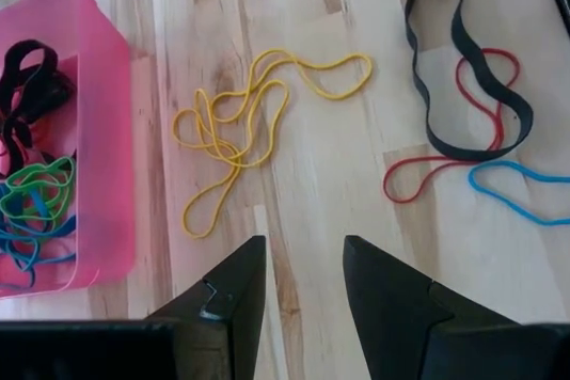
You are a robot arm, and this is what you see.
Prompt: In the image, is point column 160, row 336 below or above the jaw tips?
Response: below

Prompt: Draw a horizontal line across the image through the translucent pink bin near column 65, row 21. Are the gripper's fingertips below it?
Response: yes

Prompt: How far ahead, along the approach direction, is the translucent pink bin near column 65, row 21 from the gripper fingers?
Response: ~26.5 cm

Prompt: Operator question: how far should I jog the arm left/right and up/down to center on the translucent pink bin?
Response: left: 21.5 cm / up: 9.9 cm

